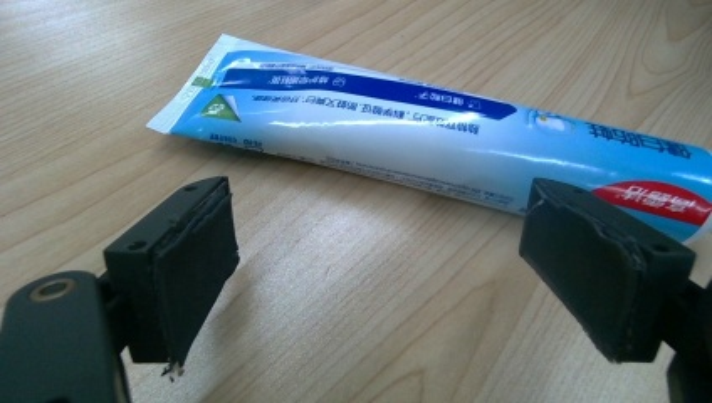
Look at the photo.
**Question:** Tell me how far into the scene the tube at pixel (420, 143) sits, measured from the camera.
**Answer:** About 11.9 cm

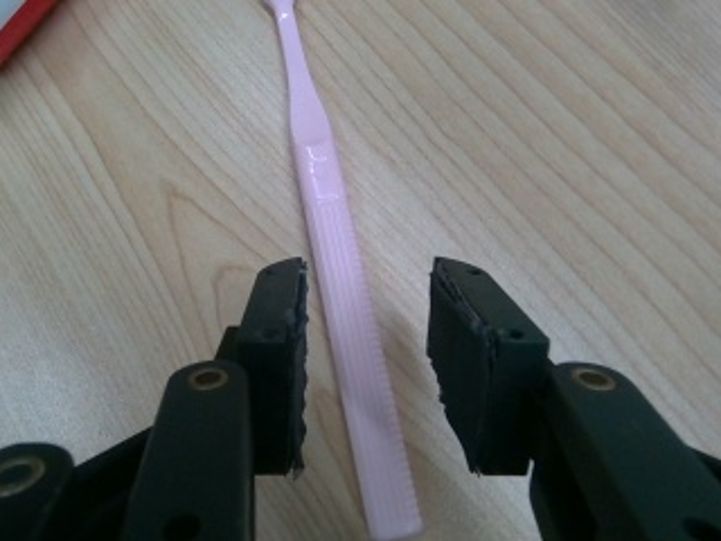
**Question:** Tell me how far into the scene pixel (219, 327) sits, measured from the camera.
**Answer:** About 13.0 cm

